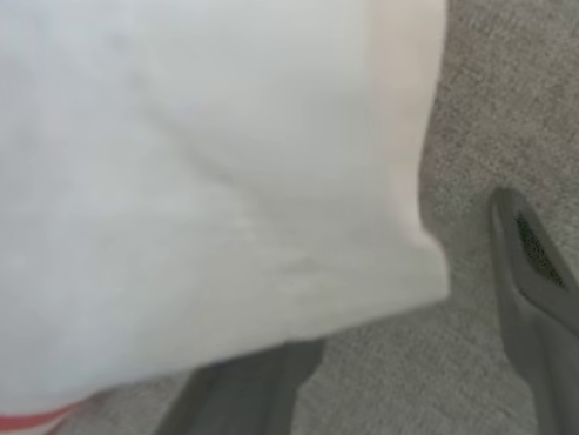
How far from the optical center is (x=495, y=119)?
9.2 cm

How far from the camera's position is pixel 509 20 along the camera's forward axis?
0.091 metres

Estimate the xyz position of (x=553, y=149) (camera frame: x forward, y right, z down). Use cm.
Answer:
(8.8, 4.3, -1.1)

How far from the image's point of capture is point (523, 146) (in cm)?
9.0

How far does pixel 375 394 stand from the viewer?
0.333 feet

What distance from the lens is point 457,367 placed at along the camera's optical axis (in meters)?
0.095

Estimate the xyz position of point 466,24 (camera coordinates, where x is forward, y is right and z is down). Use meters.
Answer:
(0.093, 0.030, -0.033)

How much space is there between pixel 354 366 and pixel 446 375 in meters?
0.016

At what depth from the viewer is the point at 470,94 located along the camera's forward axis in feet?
0.306

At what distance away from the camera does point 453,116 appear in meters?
0.094

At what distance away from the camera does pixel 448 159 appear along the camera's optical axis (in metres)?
0.095

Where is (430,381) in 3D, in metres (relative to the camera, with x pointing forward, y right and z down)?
(0.097, 0.023, 0.027)

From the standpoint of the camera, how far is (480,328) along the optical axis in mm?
94
